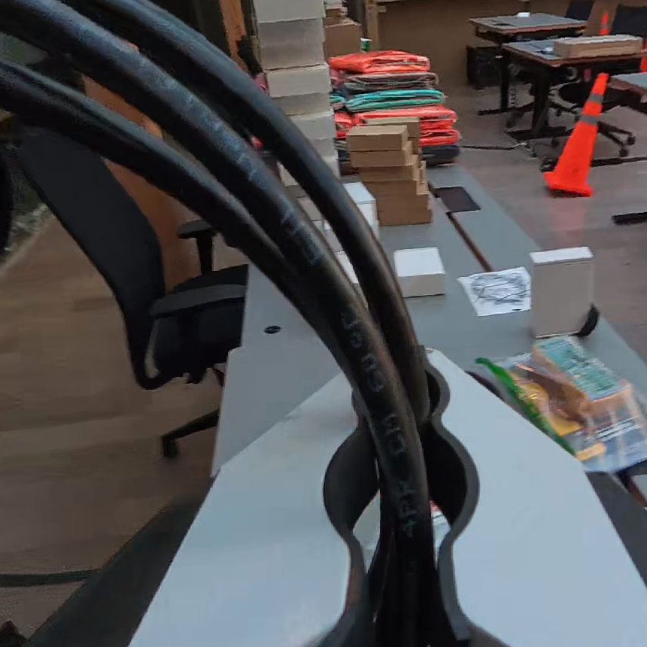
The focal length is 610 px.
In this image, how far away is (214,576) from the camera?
0.077 m

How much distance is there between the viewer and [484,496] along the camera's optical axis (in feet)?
0.281

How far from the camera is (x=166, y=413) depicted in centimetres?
243.3

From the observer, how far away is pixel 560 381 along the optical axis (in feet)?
2.873

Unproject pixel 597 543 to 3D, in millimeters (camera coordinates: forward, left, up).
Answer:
(74, -38, -30)

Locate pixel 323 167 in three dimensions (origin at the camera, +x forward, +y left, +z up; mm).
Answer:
(98, -1, 23)

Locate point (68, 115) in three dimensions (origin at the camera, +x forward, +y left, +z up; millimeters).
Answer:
(83, 29, 24)

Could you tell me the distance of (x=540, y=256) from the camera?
1.099 meters

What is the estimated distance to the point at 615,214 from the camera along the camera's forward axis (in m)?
3.644

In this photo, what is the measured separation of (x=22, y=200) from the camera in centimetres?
476.4

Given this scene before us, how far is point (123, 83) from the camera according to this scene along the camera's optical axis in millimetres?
82

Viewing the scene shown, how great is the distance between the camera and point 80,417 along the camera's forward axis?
251.1cm
